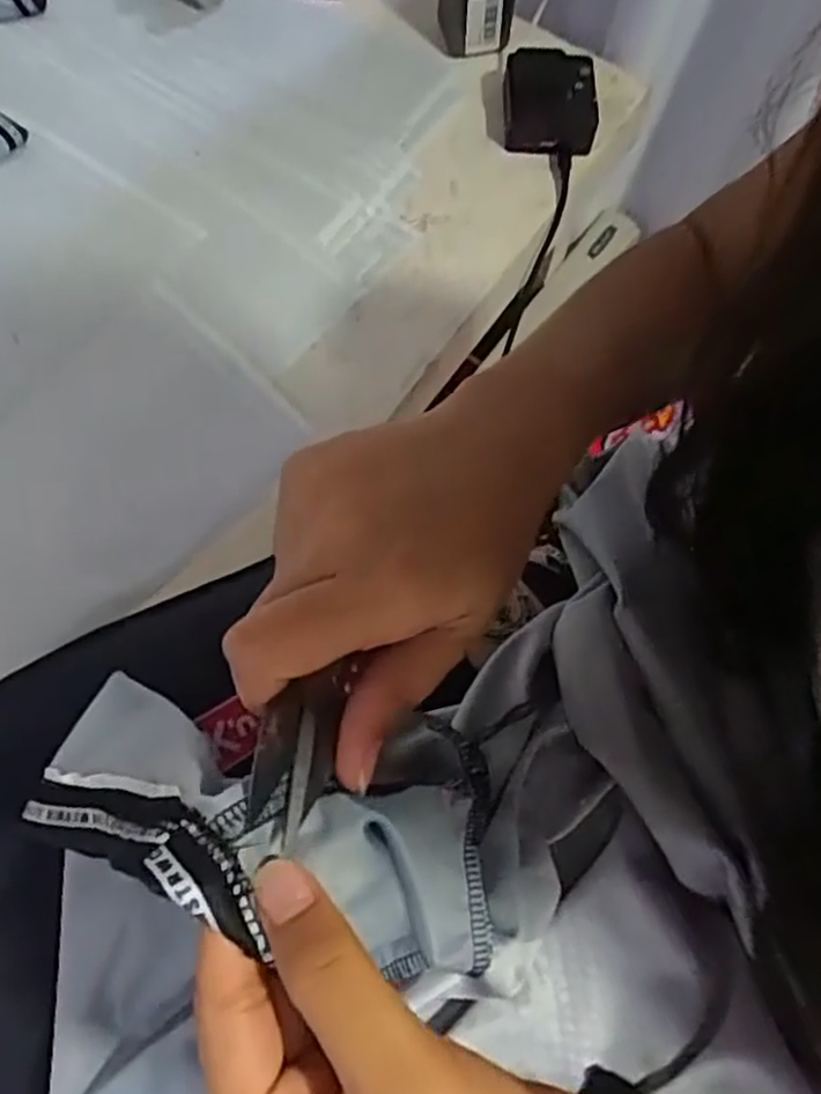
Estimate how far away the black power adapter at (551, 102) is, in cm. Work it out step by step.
Endpoints: (550, 48), (550, 155)
True size ≈ 8.6 cm
Apparent size = 155 - 48 = 107 px
Focal length ≈ 820 px
Depth = focal length * true size / apparent size = 820 * 8.6 / 107 = 65.9 cm
